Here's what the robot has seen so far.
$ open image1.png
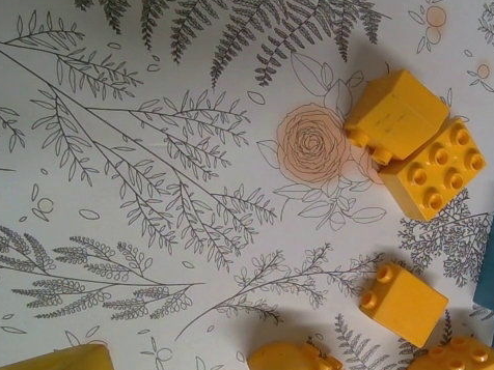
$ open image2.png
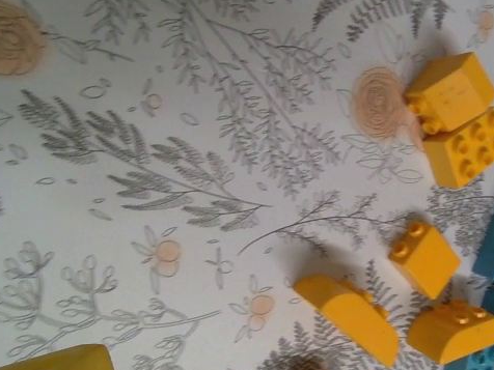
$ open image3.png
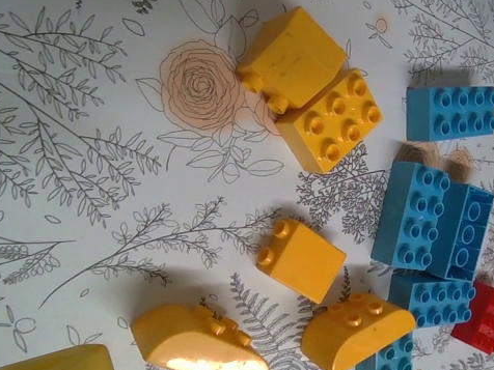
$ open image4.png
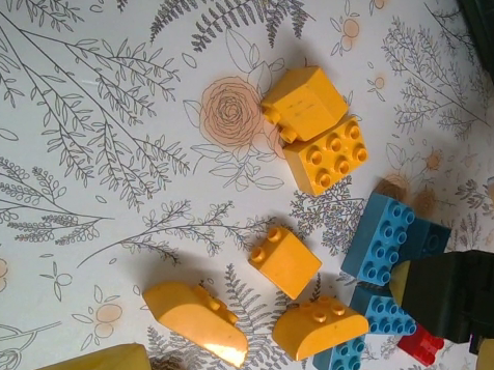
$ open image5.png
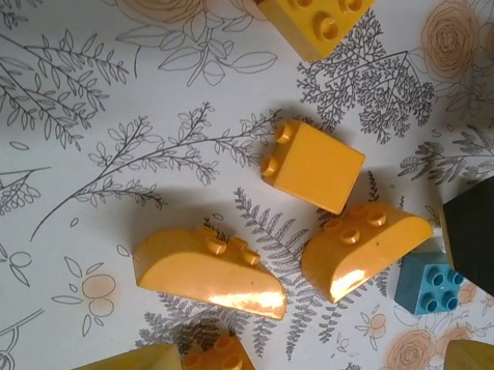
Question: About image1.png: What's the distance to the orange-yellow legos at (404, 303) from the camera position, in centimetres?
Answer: 21.4

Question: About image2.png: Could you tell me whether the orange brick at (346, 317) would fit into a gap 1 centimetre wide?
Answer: No

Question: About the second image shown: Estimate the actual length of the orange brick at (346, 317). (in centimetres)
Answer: 6.3

